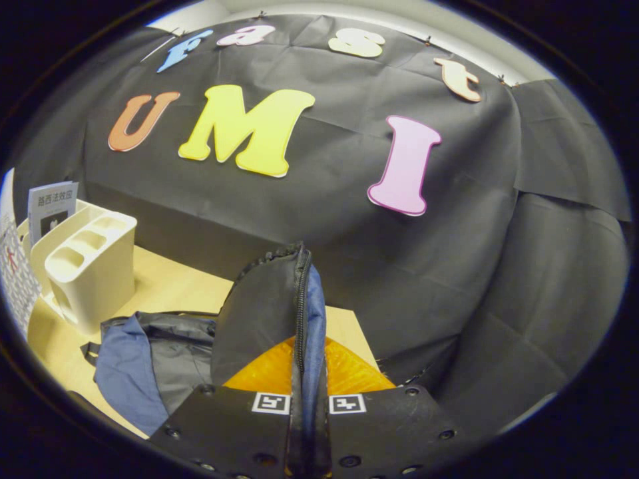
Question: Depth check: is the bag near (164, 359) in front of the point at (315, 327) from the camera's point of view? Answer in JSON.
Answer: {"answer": false}

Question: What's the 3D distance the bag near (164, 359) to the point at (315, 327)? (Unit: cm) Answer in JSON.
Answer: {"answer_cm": 30.3}

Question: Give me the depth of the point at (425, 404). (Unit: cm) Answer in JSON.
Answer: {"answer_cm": 5.0}

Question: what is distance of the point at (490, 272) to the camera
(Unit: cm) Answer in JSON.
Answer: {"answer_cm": 54.0}

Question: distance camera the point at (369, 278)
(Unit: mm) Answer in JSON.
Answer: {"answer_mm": 600}

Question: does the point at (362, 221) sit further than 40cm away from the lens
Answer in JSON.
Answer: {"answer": true}

